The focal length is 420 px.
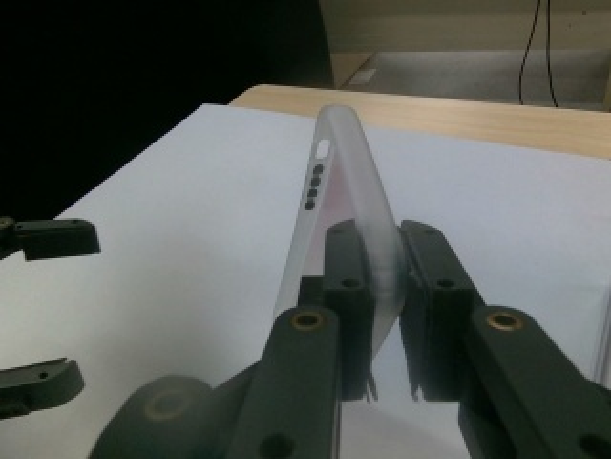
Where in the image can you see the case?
[350, 201]

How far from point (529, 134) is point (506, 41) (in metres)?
1.164

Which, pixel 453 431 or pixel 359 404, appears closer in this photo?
pixel 453 431

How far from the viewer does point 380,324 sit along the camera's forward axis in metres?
0.093

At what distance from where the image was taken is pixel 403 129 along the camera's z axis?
18.59 inches

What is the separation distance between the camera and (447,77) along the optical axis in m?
1.767

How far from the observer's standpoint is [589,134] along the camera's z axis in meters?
0.371

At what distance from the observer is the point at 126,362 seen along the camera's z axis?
0.326 metres

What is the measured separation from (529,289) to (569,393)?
9.35 inches

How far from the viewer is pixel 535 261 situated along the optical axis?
0.272 meters

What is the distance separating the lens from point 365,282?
0.262ft

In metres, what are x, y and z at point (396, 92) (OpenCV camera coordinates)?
(0.401, -0.600, 1.792)

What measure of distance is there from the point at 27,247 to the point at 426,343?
0.842ft

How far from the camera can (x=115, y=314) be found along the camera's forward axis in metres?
0.368

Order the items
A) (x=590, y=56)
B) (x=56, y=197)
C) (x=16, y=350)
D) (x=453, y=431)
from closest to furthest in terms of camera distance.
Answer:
1. (x=453, y=431)
2. (x=16, y=350)
3. (x=56, y=197)
4. (x=590, y=56)

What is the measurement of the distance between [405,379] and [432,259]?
0.185 m

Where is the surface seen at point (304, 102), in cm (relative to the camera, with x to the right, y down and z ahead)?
(0.0, -18.0, 58.9)

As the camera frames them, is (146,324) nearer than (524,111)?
Yes
